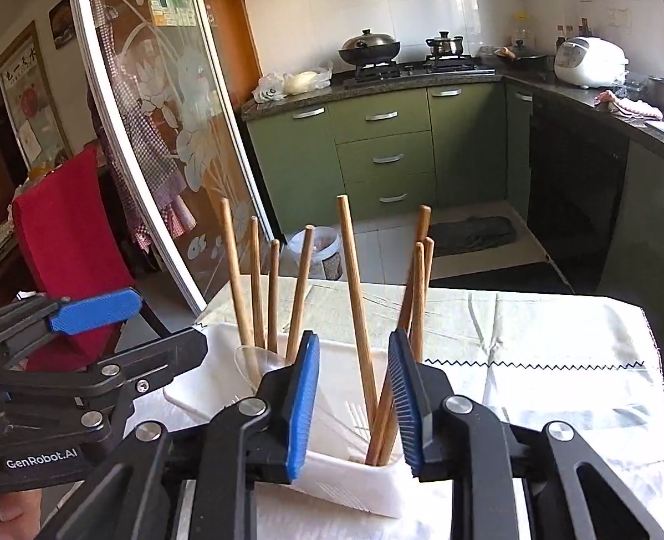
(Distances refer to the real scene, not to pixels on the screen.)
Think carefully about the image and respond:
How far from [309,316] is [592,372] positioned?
1.113 feet

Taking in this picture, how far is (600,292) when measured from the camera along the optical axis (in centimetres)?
89.7

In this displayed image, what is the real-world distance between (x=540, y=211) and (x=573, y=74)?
2.080 feet

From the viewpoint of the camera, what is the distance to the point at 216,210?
1.23m

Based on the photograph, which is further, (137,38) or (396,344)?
(137,38)

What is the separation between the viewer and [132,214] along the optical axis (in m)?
1.10

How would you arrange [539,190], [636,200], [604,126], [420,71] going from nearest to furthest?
[636,200], [604,126], [539,190], [420,71]

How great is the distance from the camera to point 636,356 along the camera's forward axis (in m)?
0.25

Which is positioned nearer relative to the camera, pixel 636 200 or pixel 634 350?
pixel 634 350

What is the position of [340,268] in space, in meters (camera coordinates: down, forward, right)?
(-0.009, 1.621, 0.038)

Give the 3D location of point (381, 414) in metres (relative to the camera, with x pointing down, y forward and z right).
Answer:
(0.069, 0.153, 0.023)

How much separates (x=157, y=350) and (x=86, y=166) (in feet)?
3.58

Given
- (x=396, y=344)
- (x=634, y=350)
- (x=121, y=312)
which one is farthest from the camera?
(x=634, y=350)

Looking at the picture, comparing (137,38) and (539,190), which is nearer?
(137,38)

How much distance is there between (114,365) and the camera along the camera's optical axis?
0.10 meters

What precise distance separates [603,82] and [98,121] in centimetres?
183.6

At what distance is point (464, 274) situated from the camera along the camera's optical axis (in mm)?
1448

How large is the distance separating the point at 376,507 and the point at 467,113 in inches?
64.60

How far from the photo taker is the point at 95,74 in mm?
558

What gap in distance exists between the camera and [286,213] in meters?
1.84

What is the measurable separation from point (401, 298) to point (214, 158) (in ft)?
3.61

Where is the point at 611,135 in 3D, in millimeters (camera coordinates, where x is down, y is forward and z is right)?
(-377, 664, 784)

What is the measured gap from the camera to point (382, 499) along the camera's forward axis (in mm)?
170
